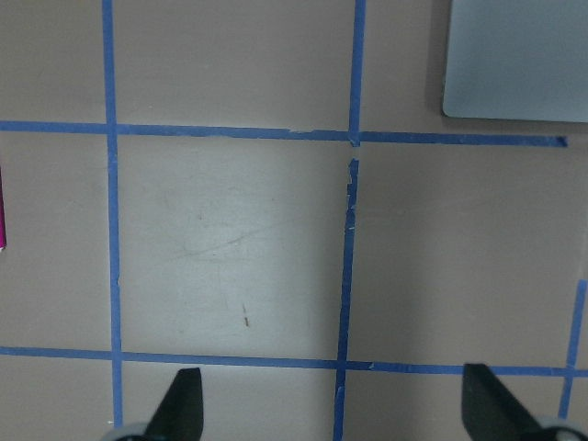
> For my depth test, please say which of the spot at pixel (431, 425) and the spot at pixel (191, 25) is the farther object.
spot at pixel (431, 425)
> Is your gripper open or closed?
Your gripper looks open, with its two fingers spread wide apart.
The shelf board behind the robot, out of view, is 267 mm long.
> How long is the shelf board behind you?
267 mm
> Depth to the spot at pixel (55, 78), please. (Unit: inches) Digits only.
16.3
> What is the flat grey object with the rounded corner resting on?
A surface marked with blue lines
> Depth reading at the point located at (3, 207)? (Unit: inches) Digits only.
17.1
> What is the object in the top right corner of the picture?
It is a flat, grey, smooth object with a rounded corner, possibly a closed laptop or tablet.
